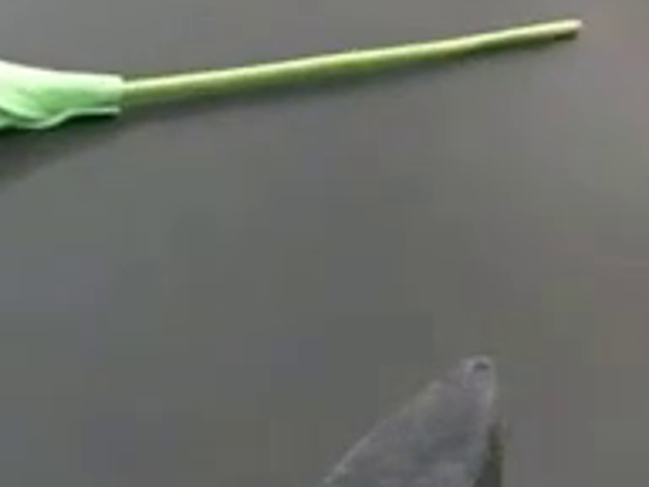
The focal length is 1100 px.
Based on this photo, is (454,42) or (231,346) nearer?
(231,346)

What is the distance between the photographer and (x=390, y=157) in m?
0.339

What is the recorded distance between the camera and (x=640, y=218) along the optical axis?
0.354 meters

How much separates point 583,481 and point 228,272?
0.107 m

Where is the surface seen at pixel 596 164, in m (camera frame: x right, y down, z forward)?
(0.093, -0.027, 0.366)

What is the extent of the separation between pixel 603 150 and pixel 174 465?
0.194 meters

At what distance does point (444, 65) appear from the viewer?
0.376 metres

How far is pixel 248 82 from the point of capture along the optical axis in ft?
1.111

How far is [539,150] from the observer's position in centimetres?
36.2

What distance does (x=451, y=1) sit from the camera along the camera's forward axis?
0.402 metres

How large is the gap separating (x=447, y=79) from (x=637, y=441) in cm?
14.2

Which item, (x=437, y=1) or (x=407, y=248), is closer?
(x=407, y=248)

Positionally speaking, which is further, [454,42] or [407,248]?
[454,42]

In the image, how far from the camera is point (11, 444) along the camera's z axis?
0.811 ft

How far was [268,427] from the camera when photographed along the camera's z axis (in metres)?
0.266

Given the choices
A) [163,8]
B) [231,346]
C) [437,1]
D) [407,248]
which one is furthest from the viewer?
[437,1]

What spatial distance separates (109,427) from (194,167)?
3.36 inches

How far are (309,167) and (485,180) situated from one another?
0.058 m

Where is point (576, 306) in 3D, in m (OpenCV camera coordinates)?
(0.075, 0.019, 0.320)

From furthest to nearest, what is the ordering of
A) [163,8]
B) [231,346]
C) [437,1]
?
[437,1]
[163,8]
[231,346]

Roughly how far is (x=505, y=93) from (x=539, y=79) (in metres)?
0.020

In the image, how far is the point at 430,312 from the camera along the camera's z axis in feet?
0.994

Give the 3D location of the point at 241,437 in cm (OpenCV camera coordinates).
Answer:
(-1.8, 4.5, 26.2)
